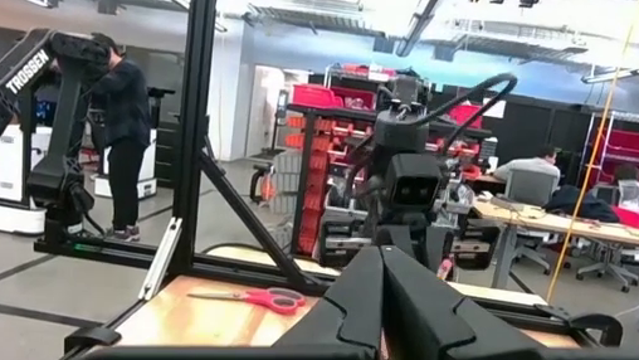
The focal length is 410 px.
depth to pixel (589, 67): 454 centimeters.
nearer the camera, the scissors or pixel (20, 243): The scissors.
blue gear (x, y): Not in this picture.
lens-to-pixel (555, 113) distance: 379 centimeters.
